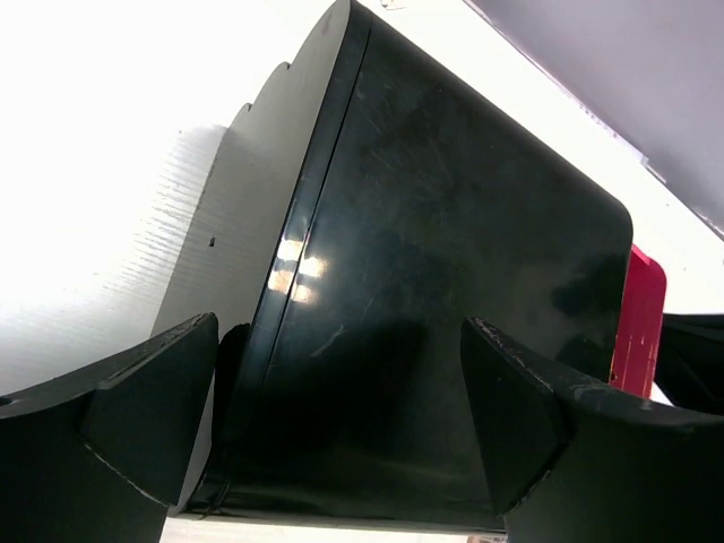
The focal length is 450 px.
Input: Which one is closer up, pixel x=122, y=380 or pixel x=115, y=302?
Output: pixel x=122, y=380
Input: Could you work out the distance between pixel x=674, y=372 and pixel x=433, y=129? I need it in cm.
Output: 25
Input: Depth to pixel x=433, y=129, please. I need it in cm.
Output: 16
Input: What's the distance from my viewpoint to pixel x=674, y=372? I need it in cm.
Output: 29
